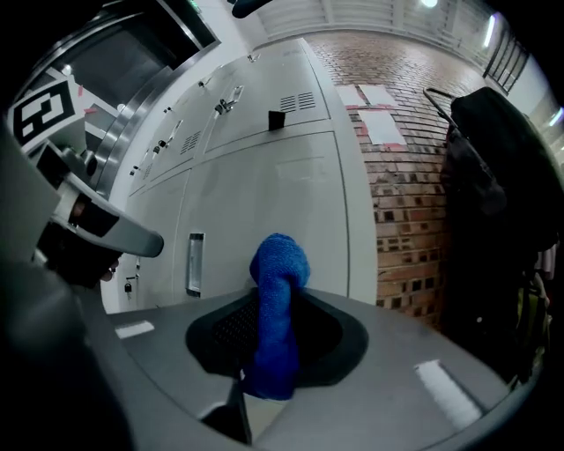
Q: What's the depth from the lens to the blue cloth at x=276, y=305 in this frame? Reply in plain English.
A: It's about 3.1 inches away.
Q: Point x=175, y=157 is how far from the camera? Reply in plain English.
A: Looks like 11.8 inches.
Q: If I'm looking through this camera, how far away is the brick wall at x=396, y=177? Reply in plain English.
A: Roughly 19.4 inches from the viewpoint.
